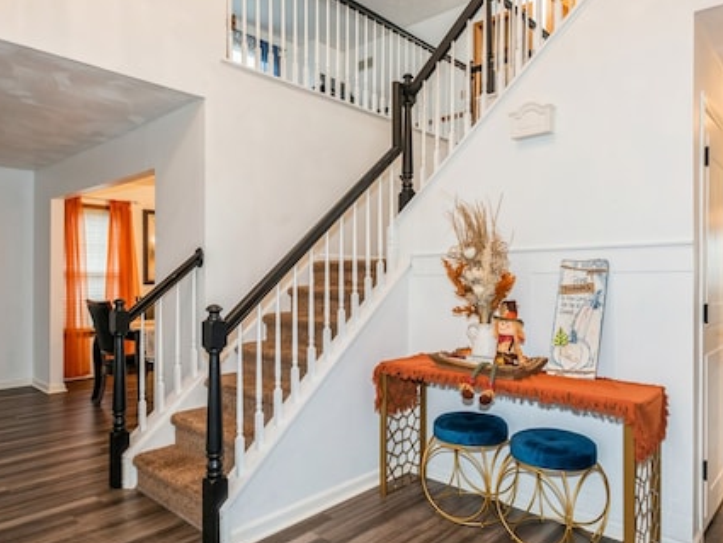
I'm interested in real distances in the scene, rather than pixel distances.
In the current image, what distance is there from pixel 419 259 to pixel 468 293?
718 mm

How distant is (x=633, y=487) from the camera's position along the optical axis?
7.22 ft

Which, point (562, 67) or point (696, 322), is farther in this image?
point (562, 67)

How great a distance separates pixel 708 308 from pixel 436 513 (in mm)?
1799

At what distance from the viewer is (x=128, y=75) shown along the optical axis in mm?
3522

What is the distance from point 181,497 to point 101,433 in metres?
2.06

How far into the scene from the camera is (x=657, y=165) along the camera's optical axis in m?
2.52

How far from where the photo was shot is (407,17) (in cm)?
680

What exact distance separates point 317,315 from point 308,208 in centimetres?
119

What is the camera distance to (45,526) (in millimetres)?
2895

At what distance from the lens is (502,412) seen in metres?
3.09

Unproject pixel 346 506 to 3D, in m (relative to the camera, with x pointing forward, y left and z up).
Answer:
(3.04, 0.08, -1.33)

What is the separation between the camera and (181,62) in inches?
148

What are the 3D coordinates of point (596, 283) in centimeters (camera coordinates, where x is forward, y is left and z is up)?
(266, -119, -6)

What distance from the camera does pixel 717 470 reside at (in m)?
2.92

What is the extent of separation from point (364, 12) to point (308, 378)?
11.5 ft

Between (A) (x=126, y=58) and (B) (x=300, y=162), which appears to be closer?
(A) (x=126, y=58)

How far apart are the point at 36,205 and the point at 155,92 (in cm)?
369

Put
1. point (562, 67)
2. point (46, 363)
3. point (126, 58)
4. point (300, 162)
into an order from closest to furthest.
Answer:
1. point (562, 67)
2. point (126, 58)
3. point (300, 162)
4. point (46, 363)

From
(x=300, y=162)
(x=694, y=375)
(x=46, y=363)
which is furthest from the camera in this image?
(x=46, y=363)

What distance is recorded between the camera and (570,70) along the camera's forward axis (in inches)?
112

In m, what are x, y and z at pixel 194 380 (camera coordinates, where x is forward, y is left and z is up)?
(3.66, 1.11, -0.73)

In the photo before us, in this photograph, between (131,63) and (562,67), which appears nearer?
(562,67)
